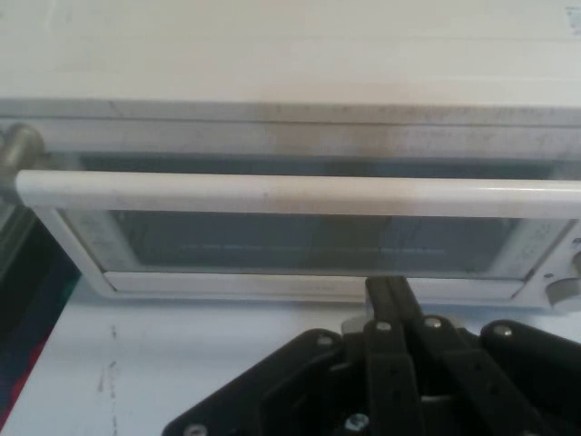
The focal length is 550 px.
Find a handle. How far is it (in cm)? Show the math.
Position in the image: (65, 190)
Endpoints: (297, 213), (298, 176)
Span in pixels = √((298 - 297)² + (213 - 176)²) = 37 px
Real span ≈ 2.1 cm
Depth = focal length · real span / span in pixels = 550 · 2.1 / 37 = 31.2 cm
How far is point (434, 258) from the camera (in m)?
0.520
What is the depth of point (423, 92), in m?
0.313
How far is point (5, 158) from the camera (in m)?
0.312
